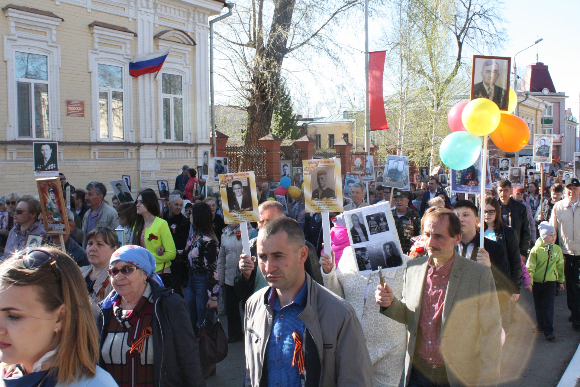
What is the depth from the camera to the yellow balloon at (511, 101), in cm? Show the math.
Opposite edges: (513, 89), (503, 113)
Real size parallel to the image plane ≈ 31.1 cm
Size in the image = √((513 − 503)² + (113 − 89)²) = 26 px
Focal length ≈ 500 px
Depth = focal length × real size / size in the image = 500 × 31.1 / 26 = 598.1 cm
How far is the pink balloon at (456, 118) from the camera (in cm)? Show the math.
Opposite edges: (458, 102), (456, 131)
Real size parallel to the image plane ≈ 35.6 cm
Size in the image = √((458 − 456)² + (131 − 102)²) = 29 px
Depth = focal length × real size / size in the image = 500 × 35.6 / 29 = 613.8 cm
